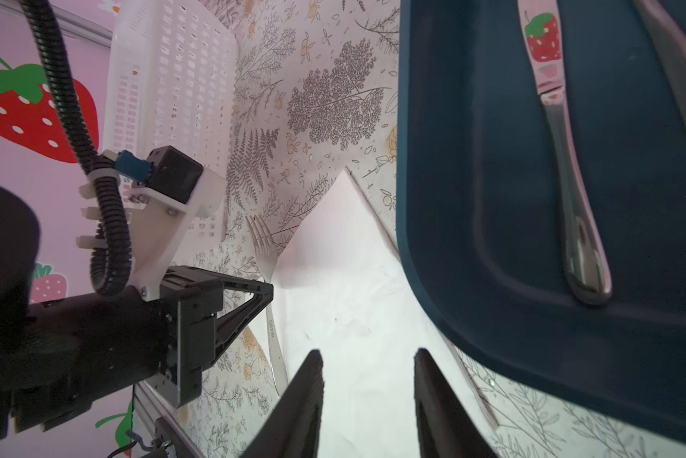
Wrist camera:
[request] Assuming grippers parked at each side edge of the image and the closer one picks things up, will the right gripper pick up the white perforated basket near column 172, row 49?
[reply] No
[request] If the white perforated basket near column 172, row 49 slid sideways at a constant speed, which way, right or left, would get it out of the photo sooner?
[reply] Left
